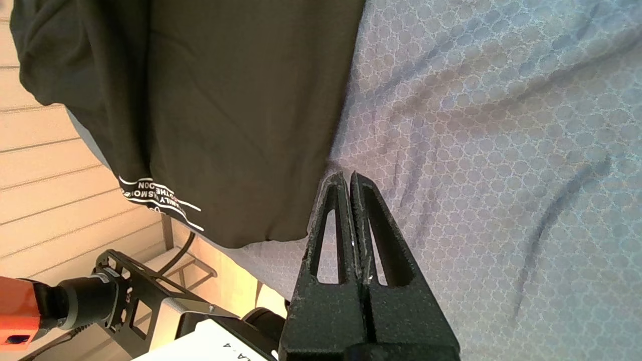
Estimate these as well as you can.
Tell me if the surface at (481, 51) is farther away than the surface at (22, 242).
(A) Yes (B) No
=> B
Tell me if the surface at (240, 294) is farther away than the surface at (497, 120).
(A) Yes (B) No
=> A
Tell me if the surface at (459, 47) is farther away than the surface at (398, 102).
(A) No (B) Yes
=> A
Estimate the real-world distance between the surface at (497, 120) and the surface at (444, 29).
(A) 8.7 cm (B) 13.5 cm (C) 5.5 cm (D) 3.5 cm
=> C
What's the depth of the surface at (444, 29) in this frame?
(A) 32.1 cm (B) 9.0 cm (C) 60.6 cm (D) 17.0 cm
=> D
